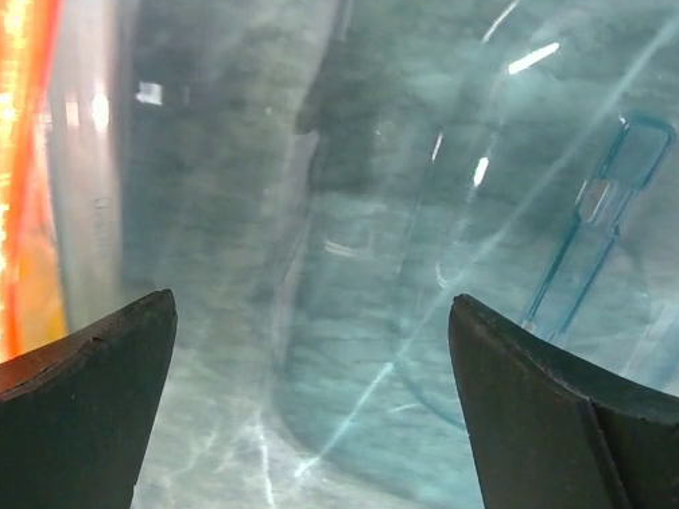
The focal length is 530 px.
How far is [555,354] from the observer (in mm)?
99

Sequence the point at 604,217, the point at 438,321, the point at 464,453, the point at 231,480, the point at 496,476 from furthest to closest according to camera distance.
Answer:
the point at 231,480, the point at 464,453, the point at 438,321, the point at 604,217, the point at 496,476

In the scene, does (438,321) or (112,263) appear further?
(112,263)

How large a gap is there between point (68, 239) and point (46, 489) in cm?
17.5

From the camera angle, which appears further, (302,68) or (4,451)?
(302,68)

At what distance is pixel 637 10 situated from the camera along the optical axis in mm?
136

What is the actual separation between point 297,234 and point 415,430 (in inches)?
4.08

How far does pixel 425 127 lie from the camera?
166 millimetres

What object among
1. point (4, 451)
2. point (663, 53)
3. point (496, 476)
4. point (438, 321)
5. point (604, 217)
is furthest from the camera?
point (438, 321)

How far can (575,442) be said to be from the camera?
0.073 m

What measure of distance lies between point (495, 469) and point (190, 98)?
0.149 m

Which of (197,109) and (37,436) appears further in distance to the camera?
(197,109)

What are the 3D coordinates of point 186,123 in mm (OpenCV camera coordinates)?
(-55, -47, 188)

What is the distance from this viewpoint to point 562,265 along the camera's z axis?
0.177 meters

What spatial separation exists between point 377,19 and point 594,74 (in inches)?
2.48

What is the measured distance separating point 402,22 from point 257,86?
5.2 centimetres

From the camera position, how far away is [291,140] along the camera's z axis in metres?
0.180

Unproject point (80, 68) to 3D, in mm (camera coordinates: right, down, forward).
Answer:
(-95, -69, 189)

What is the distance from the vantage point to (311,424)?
0.251 metres

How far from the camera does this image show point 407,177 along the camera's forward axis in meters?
0.176

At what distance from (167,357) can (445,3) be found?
0.126 meters

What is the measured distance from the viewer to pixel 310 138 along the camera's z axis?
17.8cm

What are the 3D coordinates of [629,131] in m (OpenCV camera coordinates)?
(0.083, -0.035, 0.151)
